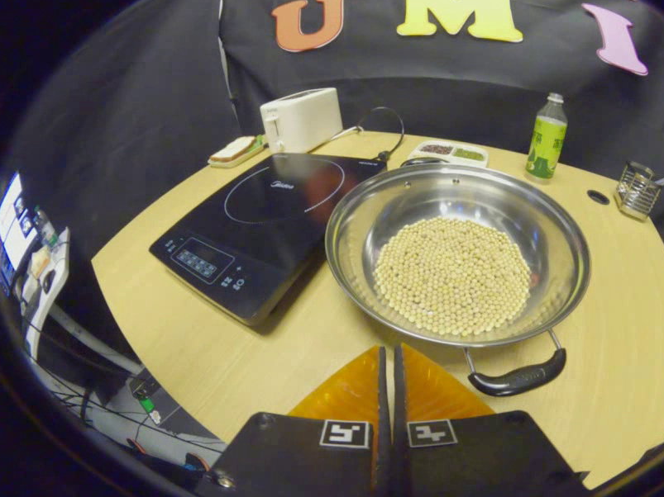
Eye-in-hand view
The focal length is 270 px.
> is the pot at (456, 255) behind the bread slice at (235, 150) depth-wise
no
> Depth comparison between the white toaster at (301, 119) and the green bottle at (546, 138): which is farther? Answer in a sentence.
Of the white toaster at (301, 119) and the green bottle at (546, 138), the one with the larger depth is the white toaster.
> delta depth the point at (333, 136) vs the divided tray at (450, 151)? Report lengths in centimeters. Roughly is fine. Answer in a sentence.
Taking the divided tray at (450, 151) as the reference, the point at (333, 136) is farther away by 18 centimetres.
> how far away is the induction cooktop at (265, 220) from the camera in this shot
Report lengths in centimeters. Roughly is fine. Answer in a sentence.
The distance from the camera to the induction cooktop at (265, 220) comes out to 34 centimetres.
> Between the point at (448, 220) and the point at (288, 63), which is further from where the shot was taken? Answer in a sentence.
In this photo, of the point at (288, 63) and the point at (448, 220), the more distant one is the point at (288, 63).
